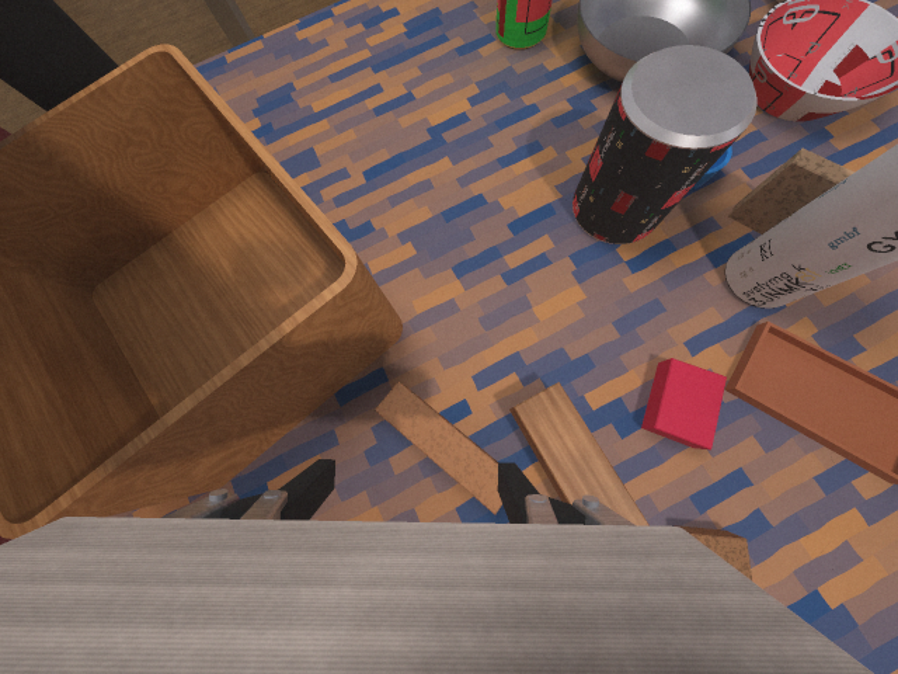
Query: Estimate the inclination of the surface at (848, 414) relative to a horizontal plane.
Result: 0°
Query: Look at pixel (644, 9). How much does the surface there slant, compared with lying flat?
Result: 31°
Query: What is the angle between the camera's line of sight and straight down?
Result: 15°
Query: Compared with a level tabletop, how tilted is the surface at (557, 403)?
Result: 0°
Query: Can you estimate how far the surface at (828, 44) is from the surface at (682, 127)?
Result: 11.7 inches
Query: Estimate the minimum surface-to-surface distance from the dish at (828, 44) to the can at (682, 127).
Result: 4.6 inches
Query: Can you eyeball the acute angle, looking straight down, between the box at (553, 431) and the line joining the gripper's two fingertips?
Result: 61°
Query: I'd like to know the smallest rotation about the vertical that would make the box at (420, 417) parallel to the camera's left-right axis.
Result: 39°
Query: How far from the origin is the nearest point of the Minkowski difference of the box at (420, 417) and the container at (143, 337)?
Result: 1.3 inches
